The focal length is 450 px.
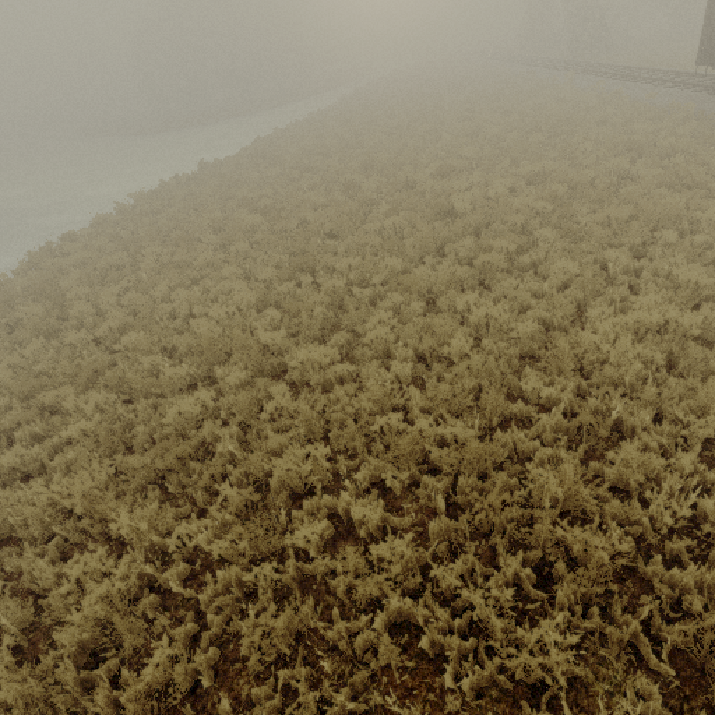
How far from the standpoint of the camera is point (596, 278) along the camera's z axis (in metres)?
8.07

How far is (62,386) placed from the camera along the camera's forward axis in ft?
30.1

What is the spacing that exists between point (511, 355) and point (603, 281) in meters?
2.61

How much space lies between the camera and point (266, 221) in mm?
14928

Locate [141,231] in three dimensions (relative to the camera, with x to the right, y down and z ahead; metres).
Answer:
(-7.77, -4.65, 16.49)

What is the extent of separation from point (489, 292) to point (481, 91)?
26668mm

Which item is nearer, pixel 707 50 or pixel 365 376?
pixel 365 376

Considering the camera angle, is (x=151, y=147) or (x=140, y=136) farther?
(x=140, y=136)

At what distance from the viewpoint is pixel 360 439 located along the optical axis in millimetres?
6588

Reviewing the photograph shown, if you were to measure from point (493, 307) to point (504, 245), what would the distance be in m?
2.24

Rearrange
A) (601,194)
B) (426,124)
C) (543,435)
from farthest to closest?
(426,124)
(601,194)
(543,435)

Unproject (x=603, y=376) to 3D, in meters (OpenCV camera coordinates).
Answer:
(3.70, 0.26, 6.49)

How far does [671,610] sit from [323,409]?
197 inches

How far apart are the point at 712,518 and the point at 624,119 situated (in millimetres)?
18193

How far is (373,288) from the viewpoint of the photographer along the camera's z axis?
9735 mm

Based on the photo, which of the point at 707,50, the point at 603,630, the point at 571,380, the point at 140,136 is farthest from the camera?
the point at 140,136

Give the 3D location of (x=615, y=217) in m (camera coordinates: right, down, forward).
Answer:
(6.04, -3.30, 9.88)

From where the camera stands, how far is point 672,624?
3.82m

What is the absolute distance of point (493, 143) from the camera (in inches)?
687

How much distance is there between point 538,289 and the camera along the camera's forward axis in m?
8.37

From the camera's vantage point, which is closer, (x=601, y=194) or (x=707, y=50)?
(x=601, y=194)

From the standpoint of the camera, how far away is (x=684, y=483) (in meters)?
4.81
